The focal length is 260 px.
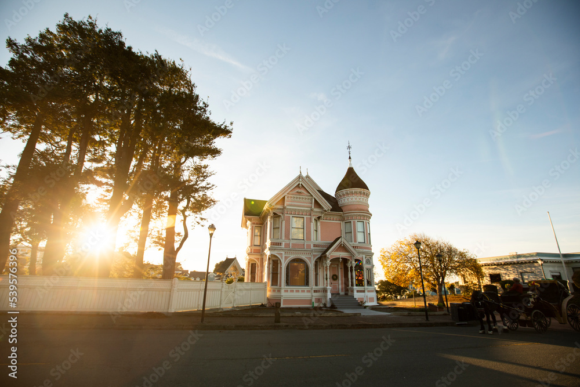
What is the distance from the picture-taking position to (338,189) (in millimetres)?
28203

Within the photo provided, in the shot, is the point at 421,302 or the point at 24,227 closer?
the point at 24,227

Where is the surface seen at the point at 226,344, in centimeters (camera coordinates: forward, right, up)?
(786, -190, -453)

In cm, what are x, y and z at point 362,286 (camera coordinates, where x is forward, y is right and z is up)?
(2427, 672, -862)

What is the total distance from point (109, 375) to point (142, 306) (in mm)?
11140

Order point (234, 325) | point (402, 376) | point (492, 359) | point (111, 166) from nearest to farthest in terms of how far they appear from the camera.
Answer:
point (402, 376)
point (492, 359)
point (234, 325)
point (111, 166)

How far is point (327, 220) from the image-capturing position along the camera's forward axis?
86.8 ft

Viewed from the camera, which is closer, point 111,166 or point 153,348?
point 153,348

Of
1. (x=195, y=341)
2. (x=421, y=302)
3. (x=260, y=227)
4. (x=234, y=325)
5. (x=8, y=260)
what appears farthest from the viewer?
(x=421, y=302)

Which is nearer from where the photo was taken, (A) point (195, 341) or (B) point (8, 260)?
(A) point (195, 341)

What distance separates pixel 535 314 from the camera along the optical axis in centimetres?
1032

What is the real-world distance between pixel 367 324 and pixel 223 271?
60.0 m

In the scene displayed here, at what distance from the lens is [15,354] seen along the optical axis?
18.8 feet

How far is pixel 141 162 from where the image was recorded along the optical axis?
62.2ft

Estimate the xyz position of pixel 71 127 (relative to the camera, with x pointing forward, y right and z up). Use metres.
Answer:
(17.92, -14.89, 4.47)

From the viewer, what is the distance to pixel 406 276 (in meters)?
33.9

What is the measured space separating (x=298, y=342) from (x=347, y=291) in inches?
689

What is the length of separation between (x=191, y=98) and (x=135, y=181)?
23.5 feet

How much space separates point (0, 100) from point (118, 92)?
5486 mm

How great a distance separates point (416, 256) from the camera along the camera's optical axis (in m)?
33.3

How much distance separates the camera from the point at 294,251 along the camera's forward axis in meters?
23.8

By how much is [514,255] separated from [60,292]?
172 feet

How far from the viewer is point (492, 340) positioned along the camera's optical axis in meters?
8.91
